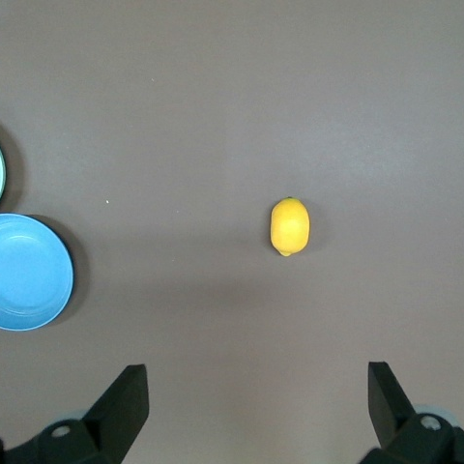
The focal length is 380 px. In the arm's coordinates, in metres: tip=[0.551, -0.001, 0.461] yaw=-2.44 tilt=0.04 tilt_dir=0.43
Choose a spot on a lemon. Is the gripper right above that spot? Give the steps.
Lemon: pixel (290, 227)
Spot straight below the gripper: (282, 244)
Error right in the picture ≈ 0.012 m
Error up in the picture ≈ 0.027 m
Picture right, in the arm's axes = (cos(yaw), sin(yaw)) = (cos(-2.44), sin(-2.44)) = (-0.764, -0.645)
Picture up, in the arm's axes = (-sin(yaw), cos(yaw)) = (0.645, -0.764)
Move = error right * picture right + error up * picture up = 0.012 * (-0.764, -0.645) + 0.027 * (0.645, -0.764) = (0.008, -0.028) m
Target = tip + move = (0.551, -0.001) + (0.008, -0.028) = (0.559, -0.029) m
Distance to move = sqrt(0.008^2 + (-0.028)^2) = 0.029 m
Lined up (within 0.02 m)? 0.029 >= 0.02, so no
